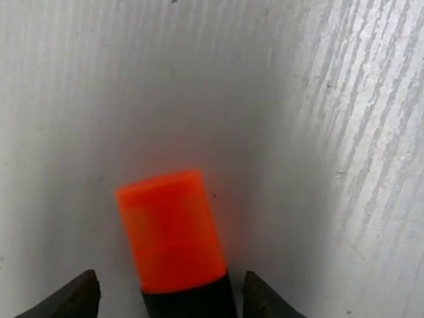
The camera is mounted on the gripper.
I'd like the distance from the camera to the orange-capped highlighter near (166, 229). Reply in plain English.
Looking through the camera, the orange-capped highlighter near (166, 229) is about 0.130 m away.
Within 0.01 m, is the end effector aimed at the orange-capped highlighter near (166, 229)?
nope
